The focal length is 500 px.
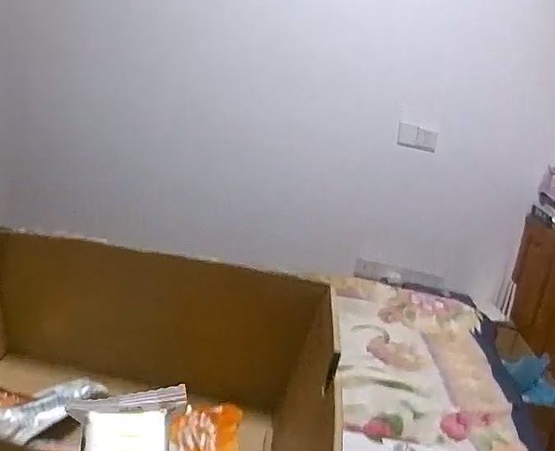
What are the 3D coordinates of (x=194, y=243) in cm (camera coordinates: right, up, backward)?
(-37.1, -8.0, -222.5)

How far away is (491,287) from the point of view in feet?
7.29

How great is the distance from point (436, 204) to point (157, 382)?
1915mm

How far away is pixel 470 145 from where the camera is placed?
2.06 m

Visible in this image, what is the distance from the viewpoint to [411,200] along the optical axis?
2139mm

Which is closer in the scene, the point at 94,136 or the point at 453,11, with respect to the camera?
the point at 453,11

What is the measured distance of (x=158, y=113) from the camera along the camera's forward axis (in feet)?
6.78

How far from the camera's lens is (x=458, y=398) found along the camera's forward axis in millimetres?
999

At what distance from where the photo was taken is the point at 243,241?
2.22m

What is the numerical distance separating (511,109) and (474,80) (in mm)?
203

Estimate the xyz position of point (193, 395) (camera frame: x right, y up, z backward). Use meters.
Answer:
(-0.071, -0.148, -0.418)

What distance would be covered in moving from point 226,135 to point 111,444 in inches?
80.16

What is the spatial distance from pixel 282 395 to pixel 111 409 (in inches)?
12.22

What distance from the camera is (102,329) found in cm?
41.1

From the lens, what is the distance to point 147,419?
11.3 centimetres

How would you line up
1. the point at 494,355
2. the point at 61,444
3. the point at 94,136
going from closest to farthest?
the point at 61,444
the point at 494,355
the point at 94,136

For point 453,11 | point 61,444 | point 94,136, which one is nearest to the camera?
point 61,444

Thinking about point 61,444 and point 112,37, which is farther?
point 112,37

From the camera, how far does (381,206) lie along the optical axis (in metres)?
2.15

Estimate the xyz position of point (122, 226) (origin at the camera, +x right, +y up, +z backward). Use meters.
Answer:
(-0.698, 0.004, -2.211)

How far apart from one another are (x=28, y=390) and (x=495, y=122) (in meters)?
2.12

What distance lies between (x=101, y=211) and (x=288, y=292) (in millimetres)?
1972

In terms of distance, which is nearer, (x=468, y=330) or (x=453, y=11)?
(x=468, y=330)
